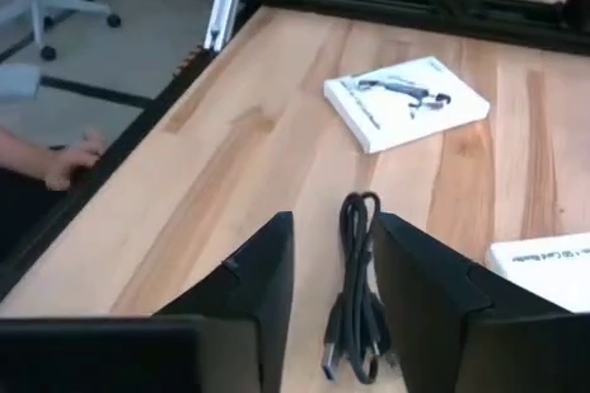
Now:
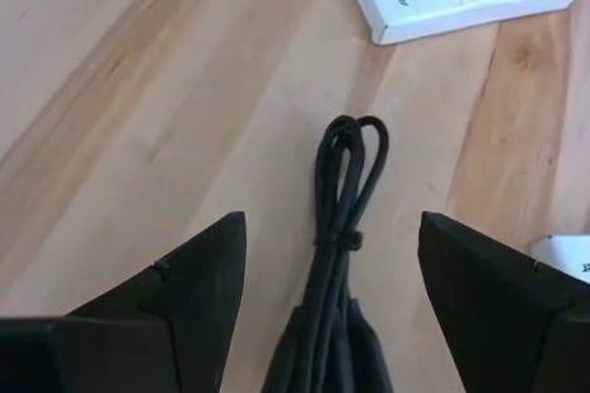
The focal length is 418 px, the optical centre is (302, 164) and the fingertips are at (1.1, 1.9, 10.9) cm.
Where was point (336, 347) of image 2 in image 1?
[365, 314]
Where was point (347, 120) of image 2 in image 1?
[355, 195]
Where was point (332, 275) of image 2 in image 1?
[357, 276]
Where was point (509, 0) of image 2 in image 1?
[445, 118]
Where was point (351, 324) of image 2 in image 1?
[373, 305]
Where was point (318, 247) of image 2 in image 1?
[347, 263]
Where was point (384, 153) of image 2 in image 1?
[378, 210]
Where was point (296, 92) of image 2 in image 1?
[322, 186]
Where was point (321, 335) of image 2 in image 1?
[354, 306]
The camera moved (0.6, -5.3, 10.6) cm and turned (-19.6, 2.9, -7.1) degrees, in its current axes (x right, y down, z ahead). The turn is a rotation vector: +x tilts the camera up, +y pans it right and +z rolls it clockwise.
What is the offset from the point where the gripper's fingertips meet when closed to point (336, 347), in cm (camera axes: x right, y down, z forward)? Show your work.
In image 1: (365, 314)
Lens distortion: small
Corrected for the turn = (365, 314) rotated by (19.6, -2.9, 7.1) degrees = (331, 170)
Parallax in y = 170 − 347 = -177 px
Pixels from centre = 170 − 164 = 6 px
Depth = (focal length × move down − pixels from centre × move ahead) / parallax = (418 × (-5.3) − 6 × 10.6) / (-177) = (-2215.4 − 63.6) / (-177) = -2279 / (-177) = 12.9 cm
Right of the camera = (x − centre x) × depth / focal length = (336 − 302) × 12.9 / 418 = 1.0 cm
Down from the camera = (y − centre y) × depth / focal length = (347 − 164) × 12.9 / 418 = 5.6 cm
Offset = (right, down, depth) − fingertips = (1.0, 5.6, 12.9) − (1.1, 1.9, 10.9) = (-0.1, 3.7, 2.0) cm
If I closed now, would that point be between the fingertips? no
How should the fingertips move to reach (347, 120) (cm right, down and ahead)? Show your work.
In image 1: (355, 195)
Lens distortion: small
Corrected for the turn = (355, 195) rotated by (19.6, -2.9, 7.1) degrees = (340, 55)
Parallax in y = 55 − 120 = -65 px
Pixels from centre = 55 − 164 = -109 px
Depth = (focal length × move down − pixels from centre × move ahead) / parallax = (418 × (-5.3) − (-109) × 10.6) / (-65) = (-2215.4 − (-1155.4)) / (-65) = -1060 / (-65) = 16.3 cm
Right of the camera = (x − centre x) × depth / focal length = (347 − 302) × 16.3 / 418 = 1.8 cm
Down from the camera = (y − centre y) × depth / focal length = (120 − 164) × 16.3 / 418 = -1.7 cm
Offset = (right, down, depth) − fingertips = (1.8, -1.7, 16.3) − (1.1, 1.9, 10.9) = (0.7, -3.6, 5.4) cm
If I closed now, would that point be between the fingertips? no
